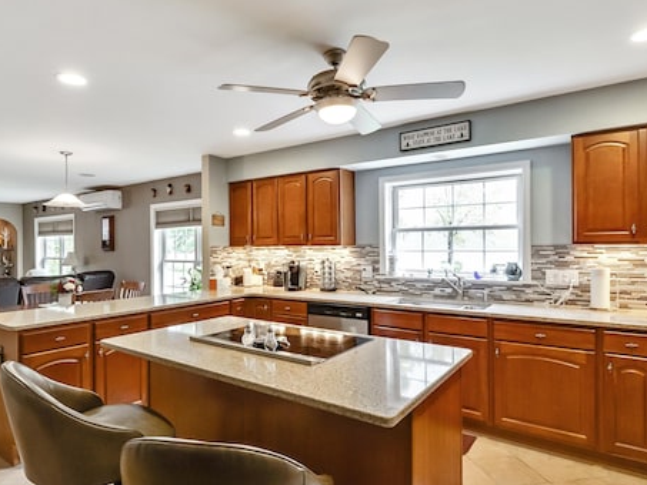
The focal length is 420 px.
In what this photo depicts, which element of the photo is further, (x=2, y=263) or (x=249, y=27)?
(x=2, y=263)

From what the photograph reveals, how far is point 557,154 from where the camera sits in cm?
346

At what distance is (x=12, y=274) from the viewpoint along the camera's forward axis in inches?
352

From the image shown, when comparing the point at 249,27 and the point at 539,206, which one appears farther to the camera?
the point at 539,206

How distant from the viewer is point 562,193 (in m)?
3.45

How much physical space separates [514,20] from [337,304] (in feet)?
7.94

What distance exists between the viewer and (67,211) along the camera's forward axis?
816 cm

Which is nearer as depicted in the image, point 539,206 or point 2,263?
point 539,206

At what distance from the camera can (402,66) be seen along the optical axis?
2.55 meters

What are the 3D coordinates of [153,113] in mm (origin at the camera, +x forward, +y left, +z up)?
(3280, 1386, 1048)

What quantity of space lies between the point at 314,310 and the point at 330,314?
6.5 inches

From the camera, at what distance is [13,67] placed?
235 centimetres

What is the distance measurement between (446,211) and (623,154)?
55.0 inches

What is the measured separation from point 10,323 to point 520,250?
3811 mm

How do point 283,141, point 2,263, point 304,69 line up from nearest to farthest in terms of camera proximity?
point 304,69 → point 283,141 → point 2,263

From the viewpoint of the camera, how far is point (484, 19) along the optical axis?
2.08 m

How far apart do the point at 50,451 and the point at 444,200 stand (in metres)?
3.57

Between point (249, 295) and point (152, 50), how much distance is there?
2505mm

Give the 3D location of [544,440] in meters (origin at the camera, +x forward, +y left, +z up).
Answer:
(2.94, -1.47, -1.33)

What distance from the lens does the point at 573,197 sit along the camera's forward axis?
3131 millimetres

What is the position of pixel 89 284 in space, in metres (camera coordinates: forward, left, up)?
(6.53, 3.84, -0.69)

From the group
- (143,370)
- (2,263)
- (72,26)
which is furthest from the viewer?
(2,263)

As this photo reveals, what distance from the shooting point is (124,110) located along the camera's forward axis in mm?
3182
